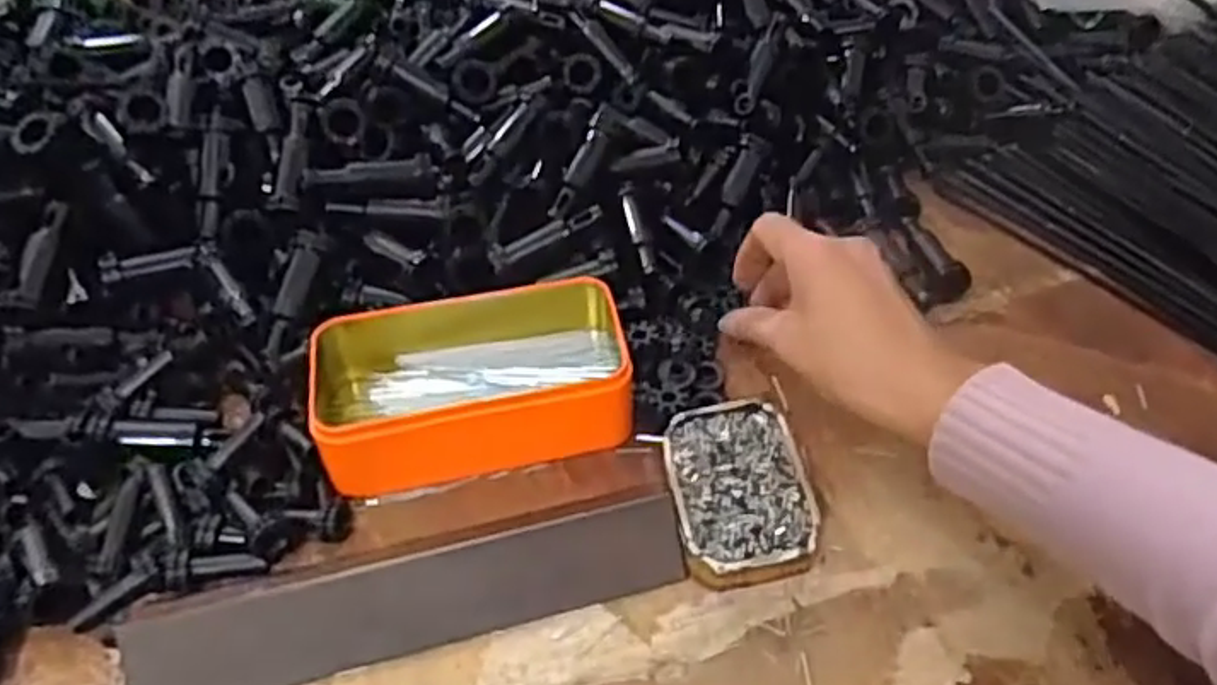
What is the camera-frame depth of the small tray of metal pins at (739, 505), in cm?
45.1
